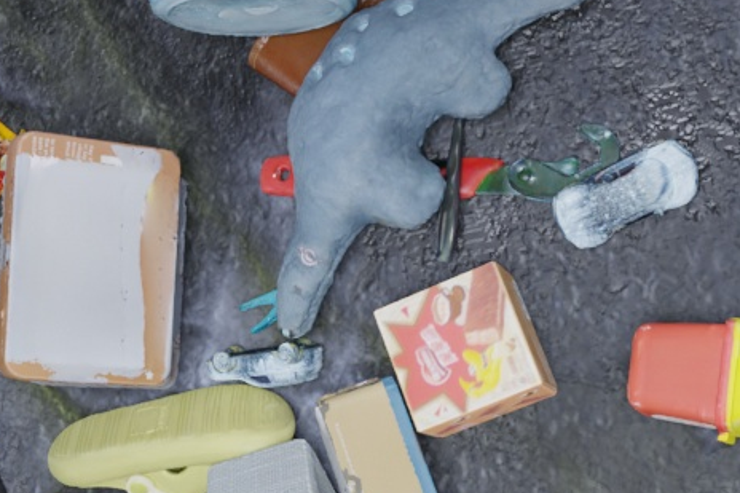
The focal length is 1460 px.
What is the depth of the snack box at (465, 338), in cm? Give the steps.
Endpoints: (435, 284), (489, 420)
True size ≈ 10.4 cm
Size in pixels = √((489 − 435)² + (420 − 284)²) = 146 px
Depth = focal length × true size ÷ size in pixels = 1460 × 10.4 ÷ 146 = 104.0 cm
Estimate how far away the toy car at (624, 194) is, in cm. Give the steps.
Endpoints: (558, 225), (695, 161)
True size ≈ 10.7 cm
Size in pixels = √((695 − 558)² + (225 − 161)²) = 151 px
Depth = focal length × true size ÷ size in pixels = 1460 × 10.7 ÷ 151 = 103.5 cm
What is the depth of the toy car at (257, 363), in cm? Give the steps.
Endpoints: (205, 371), (324, 358)
True size ≈ 9.0 cm
Size in pixels = √((324 − 205)² + (371 − 358)²) = 120 px
Depth = focal length × true size ÷ size in pixels = 1460 × 9.0 ÷ 120 = 109.5 cm
